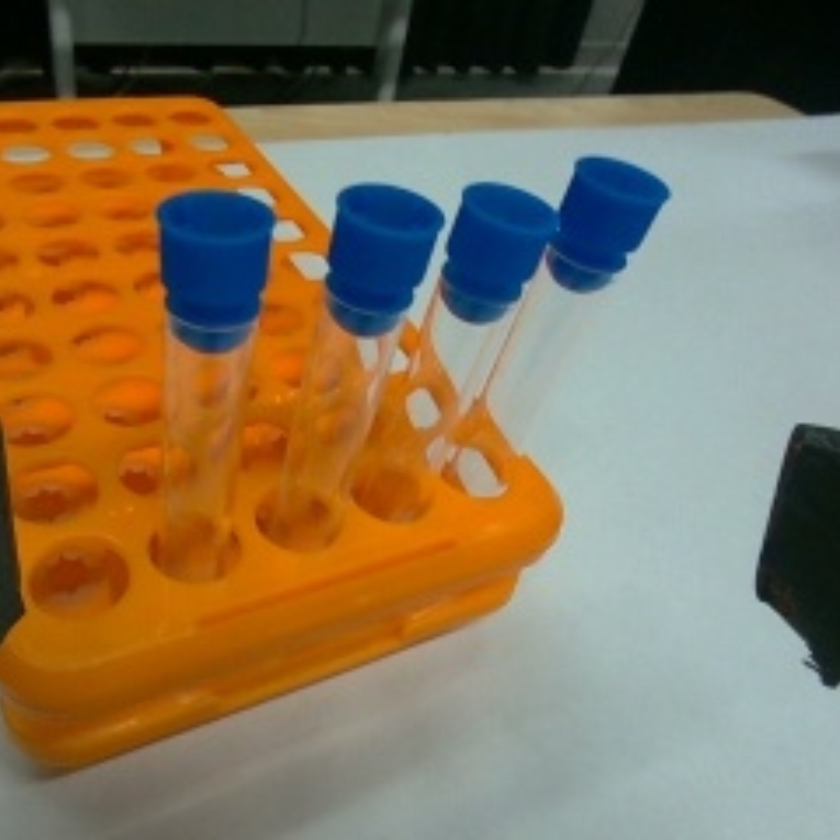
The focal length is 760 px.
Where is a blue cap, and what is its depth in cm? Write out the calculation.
Position in the image: (390, 218)
Endpoints: (372, 332), (393, 187)
Size in pixels = sqrt((393 - 372)**2 + (332 - 187)**2) = 147 px
Physical size ~ 2.2 cm
Depth = focal length * physical size / size in pixels = 760 * 2.2 / 147 = 11.4 cm
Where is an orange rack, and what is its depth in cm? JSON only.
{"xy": [138, 656], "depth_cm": 13.4}
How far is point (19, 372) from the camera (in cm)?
18.5
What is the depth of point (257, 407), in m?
0.185
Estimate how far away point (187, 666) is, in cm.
13.9
